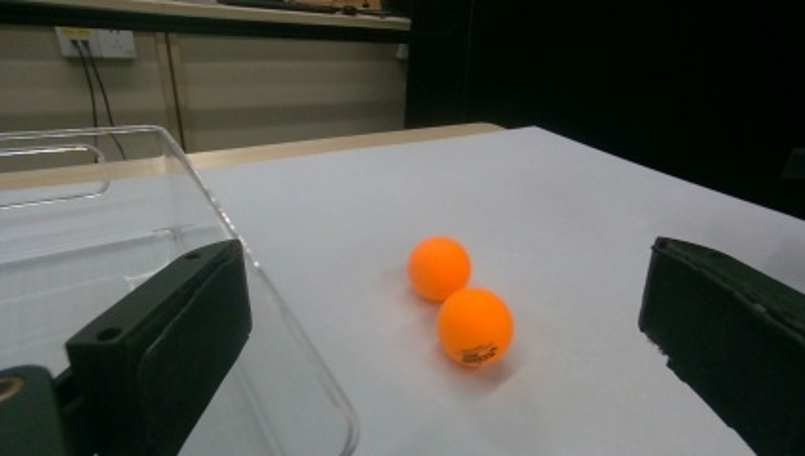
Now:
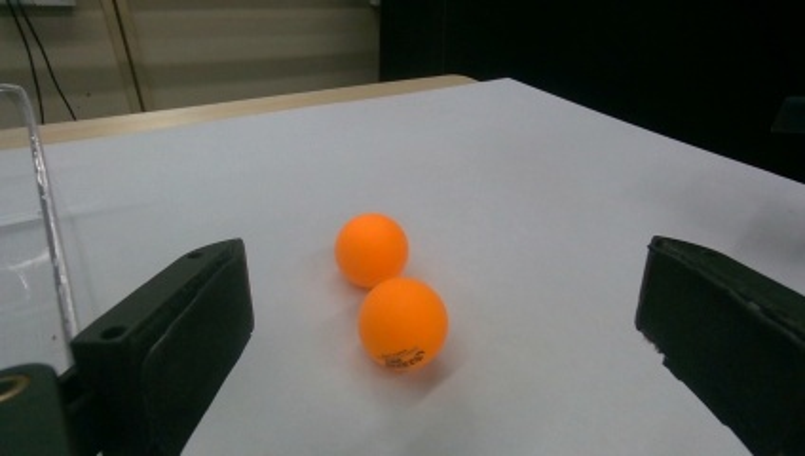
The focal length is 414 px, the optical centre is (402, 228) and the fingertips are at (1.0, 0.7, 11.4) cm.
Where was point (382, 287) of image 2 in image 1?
[456, 296]
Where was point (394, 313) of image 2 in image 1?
[469, 315]
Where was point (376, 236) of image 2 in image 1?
[445, 255]
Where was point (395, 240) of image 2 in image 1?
[461, 259]
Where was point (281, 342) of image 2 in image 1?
[365, 344]
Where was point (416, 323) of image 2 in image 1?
[488, 324]
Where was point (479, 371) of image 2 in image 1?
[539, 372]
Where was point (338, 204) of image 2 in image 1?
[398, 232]
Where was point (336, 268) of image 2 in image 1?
[408, 283]
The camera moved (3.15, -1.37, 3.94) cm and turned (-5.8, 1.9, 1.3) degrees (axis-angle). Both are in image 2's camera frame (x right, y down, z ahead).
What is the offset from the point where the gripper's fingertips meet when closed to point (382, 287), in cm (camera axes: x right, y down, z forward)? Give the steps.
Same point in image 1: (456, 296)
Lens distortion: small
Without the rotation = (456, 296) rotated by (5.8, -1.9, -1.3) degrees = (443, 252)
Shift in x = 443 − 382 = 61 px
Pixels from centre = 443 − 402 = 41 px
Depth = (focal length × move right − pixels from centre × move ahead) ÷ shift = (414 × 3.15 − 41 × 3.94) ÷ 61 = (1304.1 − 161.54) ÷ 61 = 1142.56 ÷ 61 = 18.7 cm
Right of the camera = (x − centre x) × depth ÷ focal length = (382 − 402) × 18.7 ÷ 414 = -0.9 cm
Down from the camera = (y − centre y) × depth ÷ focal length = (287 − 228) × 18.7 ÷ 414 = 2.7 cm
Offset = (right, down, depth) − fingertips = (-0.9, 2.7, 18.7) − (1.0, 0.7, 11.4) = (-1.9, 2.0, 7.3) cm
Would the fingertips close on that exact spot? no
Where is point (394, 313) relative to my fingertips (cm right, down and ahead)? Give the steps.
Same point in image 1: (469, 315)
Lens distortion: small
Without the rotation = (469, 315) rotated by (5.8, -1.9, -1.3) degrees = (455, 270)
Shift in x = 455 − 394 = 61 px
Pixels from centre = 455 − 402 = 53 px
Depth = (focal length × move right − pixels from centre × move ahead) ÷ shift = (414 × 3.15 − 53 × 3.94) ÷ 61 = (1304.1 − 208.82) ÷ 61 = 1095.28 ÷ 61 = 18.0 cm
Right of the camera = (x − centre x) × depth ÷ focal length = (394 − 402) × 18.0 ÷ 414 = -0.3 cm
Down from the camera = (y − centre y) × depth ÷ focal length = (313 − 228) × 18.0 ÷ 414 = 3.7 cm
Offset = (right, down, depth) − fingertips = (-0.3, 3.7, 18.0) − (1.0, 0.7, 11.4) = (-1.3, 3.0, 6.6) cm
Would the fingertips close on that exact spot? no
